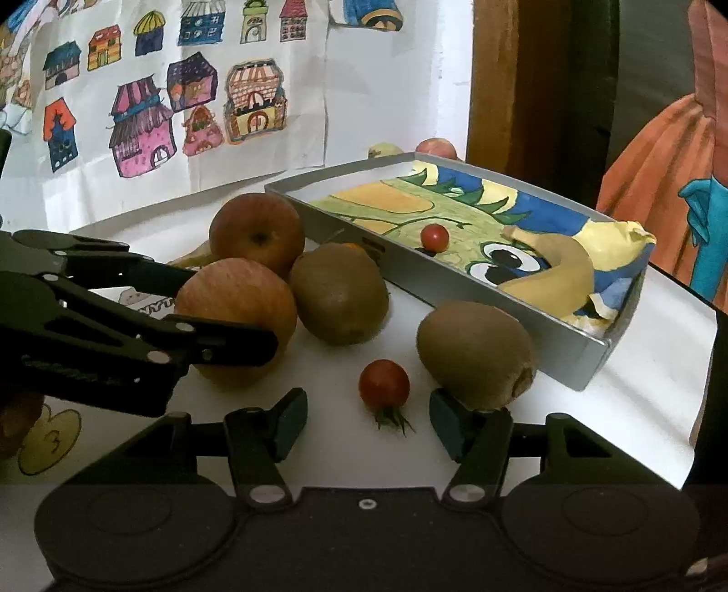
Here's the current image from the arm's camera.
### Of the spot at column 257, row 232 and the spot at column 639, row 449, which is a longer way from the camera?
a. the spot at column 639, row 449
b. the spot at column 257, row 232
b.

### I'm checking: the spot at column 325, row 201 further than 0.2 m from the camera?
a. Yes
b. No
a.

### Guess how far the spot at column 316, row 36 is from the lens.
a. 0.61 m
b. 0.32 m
b.

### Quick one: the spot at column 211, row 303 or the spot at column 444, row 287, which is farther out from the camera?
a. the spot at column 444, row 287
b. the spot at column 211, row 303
a.

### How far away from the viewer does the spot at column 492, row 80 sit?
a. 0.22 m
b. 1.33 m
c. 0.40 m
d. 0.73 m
c.

